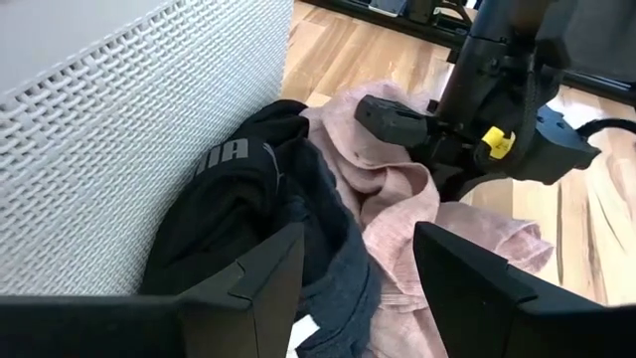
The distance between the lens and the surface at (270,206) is 0.19 meters.
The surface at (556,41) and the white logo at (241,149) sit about 0.18 meters from each other.
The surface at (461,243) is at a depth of 0.08 meters.
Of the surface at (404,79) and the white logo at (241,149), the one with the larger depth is the surface at (404,79).
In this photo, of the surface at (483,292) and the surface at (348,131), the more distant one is the surface at (348,131).
